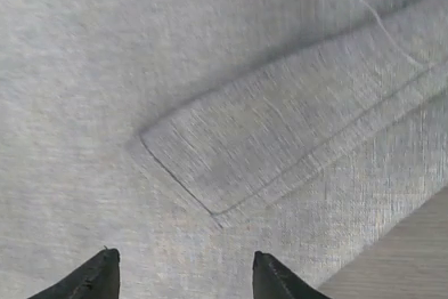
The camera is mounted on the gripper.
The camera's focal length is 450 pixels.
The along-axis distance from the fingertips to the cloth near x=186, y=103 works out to 0.100 m.
